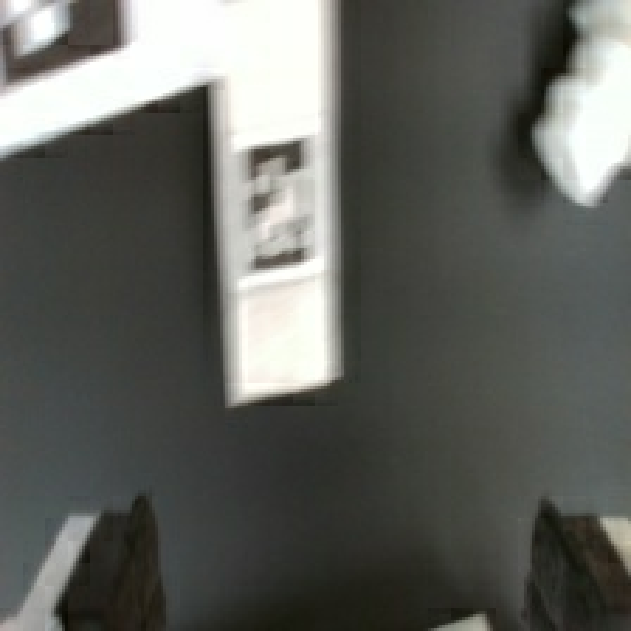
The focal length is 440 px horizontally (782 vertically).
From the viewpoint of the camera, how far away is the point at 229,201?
0.131 metres

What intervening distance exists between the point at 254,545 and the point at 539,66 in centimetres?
14.0

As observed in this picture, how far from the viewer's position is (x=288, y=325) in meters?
0.136

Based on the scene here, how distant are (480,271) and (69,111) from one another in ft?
0.480

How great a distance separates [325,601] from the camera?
17.2cm

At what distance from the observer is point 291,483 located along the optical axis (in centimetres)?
16.8

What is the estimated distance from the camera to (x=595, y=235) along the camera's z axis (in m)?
0.158

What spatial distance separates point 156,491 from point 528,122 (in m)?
0.153

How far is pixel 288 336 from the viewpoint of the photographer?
13.6 centimetres

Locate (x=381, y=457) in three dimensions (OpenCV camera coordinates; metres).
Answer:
(0.023, 0.031, 0.167)

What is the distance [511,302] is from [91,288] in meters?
0.150

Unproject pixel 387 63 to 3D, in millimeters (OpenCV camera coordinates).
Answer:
(23, -47, 152)

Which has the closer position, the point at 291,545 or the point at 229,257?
the point at 229,257

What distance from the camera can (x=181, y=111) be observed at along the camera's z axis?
15.3 cm

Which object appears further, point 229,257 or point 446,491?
point 446,491

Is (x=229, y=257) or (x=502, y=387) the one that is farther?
(x=502, y=387)

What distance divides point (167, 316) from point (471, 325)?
110 millimetres

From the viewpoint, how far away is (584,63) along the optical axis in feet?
0.481

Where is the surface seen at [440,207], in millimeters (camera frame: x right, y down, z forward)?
(43, -21, 157)

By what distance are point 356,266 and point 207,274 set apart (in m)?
0.053

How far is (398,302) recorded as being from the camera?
16.1 cm
